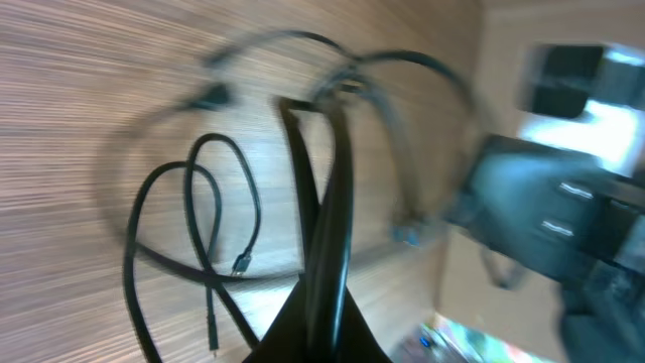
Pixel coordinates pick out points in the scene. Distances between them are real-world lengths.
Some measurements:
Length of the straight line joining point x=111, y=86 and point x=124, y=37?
Somewhere around 1.6 inches.
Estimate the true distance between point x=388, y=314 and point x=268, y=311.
I'd say 13.8 inches.
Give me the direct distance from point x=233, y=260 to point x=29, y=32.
The distance is about 10.3 inches.
